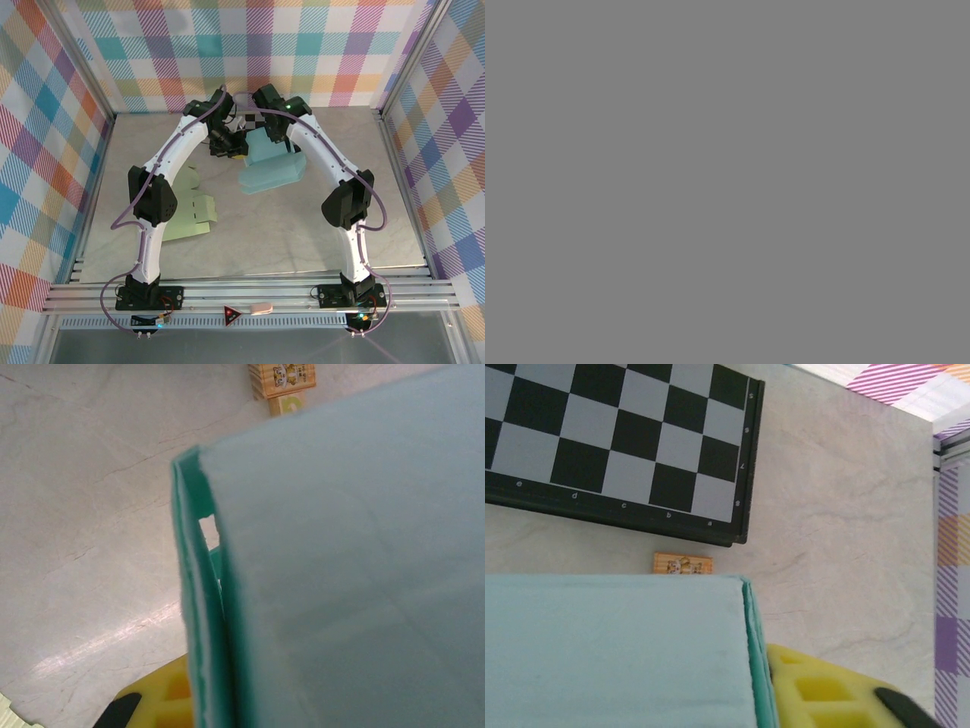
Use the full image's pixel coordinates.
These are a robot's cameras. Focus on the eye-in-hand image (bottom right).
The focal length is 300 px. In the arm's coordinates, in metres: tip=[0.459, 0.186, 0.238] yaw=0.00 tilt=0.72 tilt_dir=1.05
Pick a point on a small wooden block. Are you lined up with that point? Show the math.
Small wooden block: at (683, 564)
Where the gripper would land if it went straight down: (639, 614)
Offset right in the picture ≈ 0.038 m
Offset up in the picture ≈ 0.049 m
Picture right, in the arm's axes = (cos(yaw), sin(yaw)) = (cos(0.00), sin(0.00)) = (1.000, 0.000)
Picture up, in the arm's axes = (-sin(yaw), cos(yaw)) = (0.000, 1.000)
Move = offset right * picture right + offset up * picture up = 0.038 * (1.000, 0.000) + 0.049 * (0.000, 1.000) = (0.038, 0.049) m
New position = tip + move = (0.459, 0.186) + (0.038, 0.049) = (0.497, 0.235) m
Distance to move = sqrt(0.038^2 + 0.049^2) = 0.062 m
Lined up (within 0.02 m)? 0.062 >= 0.02, so no
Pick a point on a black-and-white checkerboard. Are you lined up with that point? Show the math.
Black-and-white checkerboard: at (621, 440)
Where the gripper would land if it went straight down: (639, 614)
Offset right in the picture ≈ -0.027 m
Offset up in the picture ≈ 0.154 m
Picture right, in the arm's axes = (cos(yaw), sin(yaw)) = (cos(0.00), sin(0.00)) = (1.000, 0.000)
Picture up, in the arm's axes = (-sin(yaw), cos(yaw)) = (0.000, 1.000)
Move = offset right * picture right + offset up * picture up = -0.027 * (1.000, 0.000) + 0.154 * (0.000, 1.000) = (-0.027, 0.154) m
New position = tip + move = (0.459, 0.186) + (-0.027, 0.154) = (0.432, 0.340) m
Distance to move = sqrt((-0.027)^2 + 0.154^2) = 0.156 m
Lined up (within 0.02 m)? 0.156 >= 0.02, so no
